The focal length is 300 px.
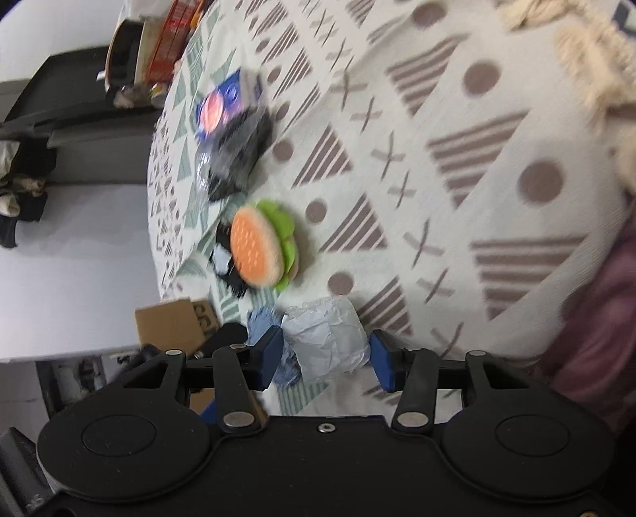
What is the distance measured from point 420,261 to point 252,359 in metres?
0.08

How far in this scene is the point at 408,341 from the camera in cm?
13.4

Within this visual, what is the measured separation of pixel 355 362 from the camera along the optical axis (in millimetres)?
126

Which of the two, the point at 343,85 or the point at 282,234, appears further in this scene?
the point at 282,234

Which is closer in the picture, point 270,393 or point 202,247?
point 270,393

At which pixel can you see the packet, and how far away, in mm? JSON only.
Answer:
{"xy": [235, 135], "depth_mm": 175}

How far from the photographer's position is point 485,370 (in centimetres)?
7.9

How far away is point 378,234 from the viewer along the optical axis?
142 millimetres

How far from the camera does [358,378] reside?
6.10 inches

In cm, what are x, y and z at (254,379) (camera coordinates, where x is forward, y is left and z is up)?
(9.2, 2.4, -3.9)

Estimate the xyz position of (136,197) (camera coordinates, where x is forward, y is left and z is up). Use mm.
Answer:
(1392, 1064, 363)

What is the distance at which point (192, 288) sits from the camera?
370mm

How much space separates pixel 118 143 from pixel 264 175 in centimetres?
137.8

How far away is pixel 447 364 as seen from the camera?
8.8 cm

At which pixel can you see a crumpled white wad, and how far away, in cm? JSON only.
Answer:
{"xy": [326, 342], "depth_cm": 12.6}

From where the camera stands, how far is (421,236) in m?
0.12

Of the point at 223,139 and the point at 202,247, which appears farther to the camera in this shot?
the point at 202,247

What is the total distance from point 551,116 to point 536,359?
8.6 cm

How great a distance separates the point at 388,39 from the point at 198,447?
17.0 cm

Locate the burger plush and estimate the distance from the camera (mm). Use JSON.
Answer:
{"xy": [262, 247], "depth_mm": 166}
